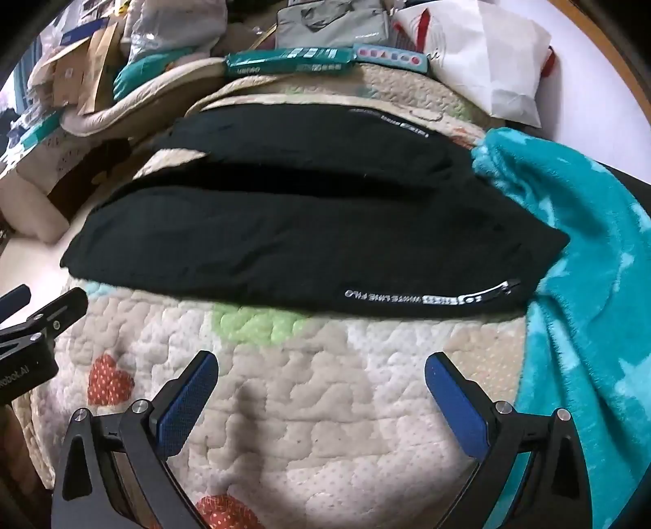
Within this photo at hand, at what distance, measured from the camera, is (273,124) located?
284 mm

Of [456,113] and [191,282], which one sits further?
[456,113]

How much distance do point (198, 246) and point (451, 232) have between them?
22.6 cm

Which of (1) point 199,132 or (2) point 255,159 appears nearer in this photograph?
(2) point 255,159

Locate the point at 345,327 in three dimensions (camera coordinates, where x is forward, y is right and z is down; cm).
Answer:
(16.2, 1.5, 3.1)

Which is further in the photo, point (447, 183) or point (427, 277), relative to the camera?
point (447, 183)

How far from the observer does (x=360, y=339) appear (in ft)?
0.519

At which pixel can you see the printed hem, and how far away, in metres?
(431, 299), 0.177 metres

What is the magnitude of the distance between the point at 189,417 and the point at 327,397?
82 mm

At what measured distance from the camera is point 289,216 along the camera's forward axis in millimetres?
208

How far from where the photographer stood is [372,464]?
0.381 ft

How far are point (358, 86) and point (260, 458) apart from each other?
0.680m

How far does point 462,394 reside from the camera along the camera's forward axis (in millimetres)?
76

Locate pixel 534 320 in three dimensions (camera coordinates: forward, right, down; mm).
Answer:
(162, 189, 35)

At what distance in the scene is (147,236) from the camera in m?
0.182

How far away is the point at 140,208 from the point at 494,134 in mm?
446

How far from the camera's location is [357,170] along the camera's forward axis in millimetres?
226

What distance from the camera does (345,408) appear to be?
13.3 cm
